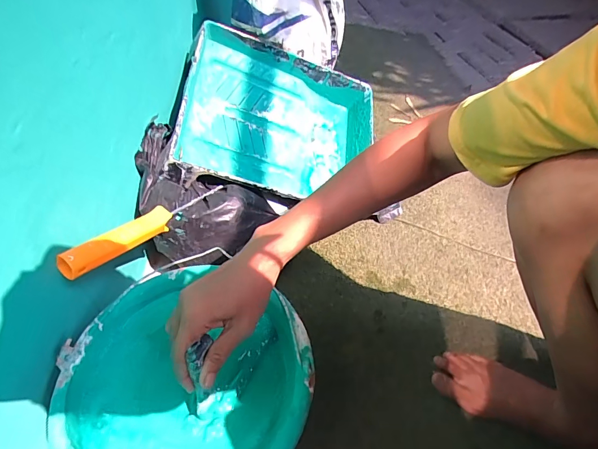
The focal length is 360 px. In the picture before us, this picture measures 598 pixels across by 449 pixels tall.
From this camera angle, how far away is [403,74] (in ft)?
3.92

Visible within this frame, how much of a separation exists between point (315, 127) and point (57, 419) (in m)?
0.60

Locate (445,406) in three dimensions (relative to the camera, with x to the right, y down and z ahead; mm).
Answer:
(197, 245, 491)

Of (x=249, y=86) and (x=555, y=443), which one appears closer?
(x=555, y=443)

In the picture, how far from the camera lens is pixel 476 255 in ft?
2.22

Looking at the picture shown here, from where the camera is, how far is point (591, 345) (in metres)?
0.27

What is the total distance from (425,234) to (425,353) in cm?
24.1

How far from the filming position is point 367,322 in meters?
0.58

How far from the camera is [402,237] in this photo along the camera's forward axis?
2.270 ft

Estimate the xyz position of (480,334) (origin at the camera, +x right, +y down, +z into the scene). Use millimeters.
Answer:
(284, 172, 571)

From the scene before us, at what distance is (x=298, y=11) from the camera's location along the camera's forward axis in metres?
0.67

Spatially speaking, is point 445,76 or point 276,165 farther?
point 445,76

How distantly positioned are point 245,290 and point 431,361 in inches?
13.71

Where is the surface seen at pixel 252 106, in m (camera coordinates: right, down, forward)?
(-0.084, -0.212, 0.657)

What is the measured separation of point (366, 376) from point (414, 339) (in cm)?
10.1

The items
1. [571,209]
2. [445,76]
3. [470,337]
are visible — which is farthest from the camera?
[445,76]

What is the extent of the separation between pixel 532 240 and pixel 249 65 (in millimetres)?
584

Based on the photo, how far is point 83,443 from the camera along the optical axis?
1.102 ft

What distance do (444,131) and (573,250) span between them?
0.16 meters

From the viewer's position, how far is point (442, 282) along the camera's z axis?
63.2 centimetres

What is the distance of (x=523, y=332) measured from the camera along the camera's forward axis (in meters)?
0.58

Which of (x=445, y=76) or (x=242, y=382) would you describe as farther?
(x=445, y=76)

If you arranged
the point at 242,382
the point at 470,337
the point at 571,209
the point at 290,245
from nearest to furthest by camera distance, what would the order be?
the point at 571,209 → the point at 290,245 → the point at 242,382 → the point at 470,337
